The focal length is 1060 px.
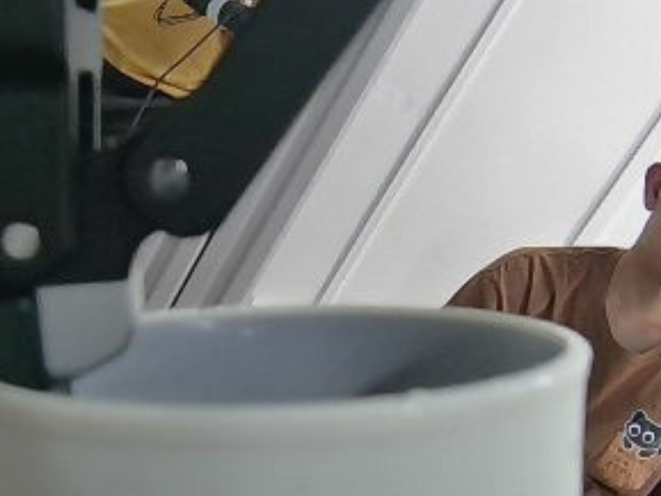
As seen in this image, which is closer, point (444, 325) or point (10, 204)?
point (10, 204)

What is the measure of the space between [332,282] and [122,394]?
7.759 feet

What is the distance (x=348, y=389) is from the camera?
17.1cm

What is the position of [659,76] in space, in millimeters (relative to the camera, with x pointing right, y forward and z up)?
(706, 2365, 367)

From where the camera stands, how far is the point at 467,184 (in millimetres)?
2454

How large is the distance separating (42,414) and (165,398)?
5.6 cm

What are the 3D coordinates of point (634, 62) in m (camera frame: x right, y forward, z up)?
(0.652, 2.364, 0.396)

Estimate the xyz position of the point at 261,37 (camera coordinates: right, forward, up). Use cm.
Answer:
(-0.8, 12.2, 2.4)

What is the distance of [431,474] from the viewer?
0.110m

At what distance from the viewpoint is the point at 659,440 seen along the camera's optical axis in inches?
60.15

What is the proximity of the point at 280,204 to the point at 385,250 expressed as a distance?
199.3 cm

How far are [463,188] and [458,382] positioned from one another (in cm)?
232.1

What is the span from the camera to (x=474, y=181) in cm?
245.3

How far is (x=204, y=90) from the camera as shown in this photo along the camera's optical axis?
12.3 centimetres

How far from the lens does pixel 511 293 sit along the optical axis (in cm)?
154.0

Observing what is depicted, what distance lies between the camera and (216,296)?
1.742 feet

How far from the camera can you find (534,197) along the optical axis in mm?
2451

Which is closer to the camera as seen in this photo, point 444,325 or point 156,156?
point 156,156

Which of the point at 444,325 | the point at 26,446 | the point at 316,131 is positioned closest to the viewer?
the point at 26,446

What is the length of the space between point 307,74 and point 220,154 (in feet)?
0.045

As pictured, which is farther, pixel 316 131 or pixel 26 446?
pixel 316 131

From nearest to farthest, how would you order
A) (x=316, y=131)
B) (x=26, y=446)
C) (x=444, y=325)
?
(x=26, y=446) < (x=444, y=325) < (x=316, y=131)

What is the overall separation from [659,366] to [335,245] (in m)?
1.100
